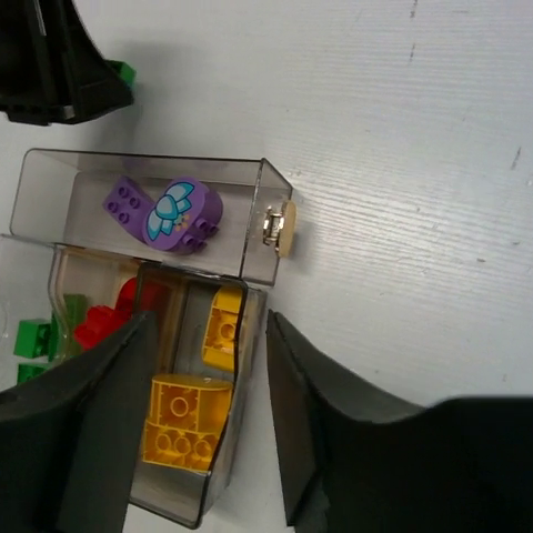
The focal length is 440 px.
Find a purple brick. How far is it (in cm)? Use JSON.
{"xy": [130, 205], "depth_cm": 36.7}
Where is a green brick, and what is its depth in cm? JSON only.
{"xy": [33, 332], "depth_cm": 38.6}
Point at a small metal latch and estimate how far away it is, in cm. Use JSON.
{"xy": [280, 222], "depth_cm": 29.1}
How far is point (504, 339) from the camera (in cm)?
26.8
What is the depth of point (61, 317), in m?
0.35
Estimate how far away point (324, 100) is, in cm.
33.1
